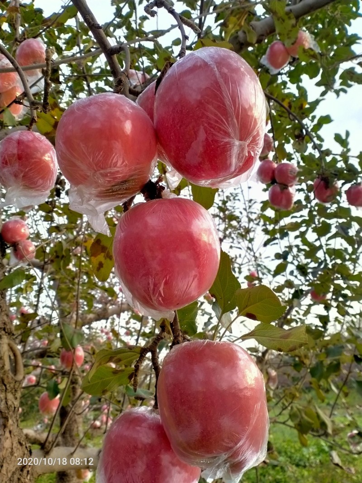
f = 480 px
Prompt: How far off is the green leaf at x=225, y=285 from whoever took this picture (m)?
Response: Its depth is about 0.455 m.

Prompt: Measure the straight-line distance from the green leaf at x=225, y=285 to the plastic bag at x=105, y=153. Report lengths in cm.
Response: About 17.7 cm, straight-line.

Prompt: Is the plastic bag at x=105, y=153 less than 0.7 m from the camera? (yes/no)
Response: Yes.

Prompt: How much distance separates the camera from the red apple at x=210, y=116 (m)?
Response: 0.349 m.

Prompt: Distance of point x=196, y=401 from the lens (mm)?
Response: 360 mm from the camera.

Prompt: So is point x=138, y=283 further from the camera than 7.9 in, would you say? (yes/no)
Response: Yes.

